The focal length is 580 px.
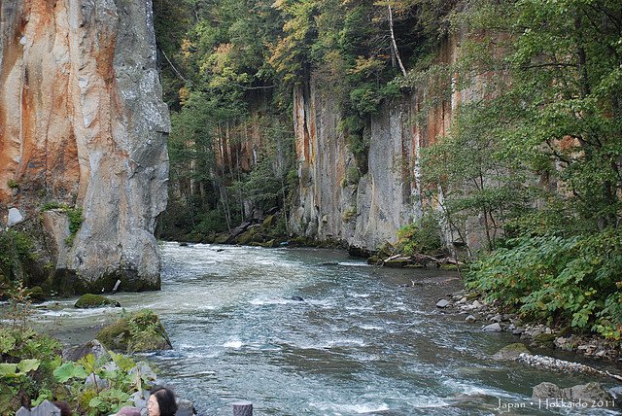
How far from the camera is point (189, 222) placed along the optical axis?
156 feet

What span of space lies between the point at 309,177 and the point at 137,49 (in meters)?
21.4

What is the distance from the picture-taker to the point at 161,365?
886cm

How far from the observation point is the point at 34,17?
16875 mm

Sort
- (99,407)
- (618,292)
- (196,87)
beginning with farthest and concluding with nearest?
(196,87) > (618,292) > (99,407)

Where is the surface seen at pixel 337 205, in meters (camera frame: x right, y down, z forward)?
(1.59, -0.14, 34.19)

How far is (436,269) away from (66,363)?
1759 centimetres

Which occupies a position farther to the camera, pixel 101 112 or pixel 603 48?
pixel 101 112

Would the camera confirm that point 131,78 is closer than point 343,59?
Yes

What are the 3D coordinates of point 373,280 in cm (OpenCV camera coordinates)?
(210, 243, 1933)

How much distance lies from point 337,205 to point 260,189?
10.2 m

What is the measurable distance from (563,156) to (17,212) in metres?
14.2

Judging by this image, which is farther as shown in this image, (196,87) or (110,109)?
(196,87)

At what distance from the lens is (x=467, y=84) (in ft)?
38.3

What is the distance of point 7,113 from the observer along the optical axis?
16.4 meters

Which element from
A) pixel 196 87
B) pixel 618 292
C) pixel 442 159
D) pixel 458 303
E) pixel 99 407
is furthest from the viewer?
pixel 196 87

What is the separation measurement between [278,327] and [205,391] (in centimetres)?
434

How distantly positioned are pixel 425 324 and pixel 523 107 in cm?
478

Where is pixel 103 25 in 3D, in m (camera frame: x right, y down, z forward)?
(-6.36, -5.58, 17.66)

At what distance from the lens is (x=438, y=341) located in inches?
413

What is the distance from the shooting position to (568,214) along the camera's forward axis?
33.2ft

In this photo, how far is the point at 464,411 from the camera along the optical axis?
22.3 feet

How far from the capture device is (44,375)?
5648 millimetres
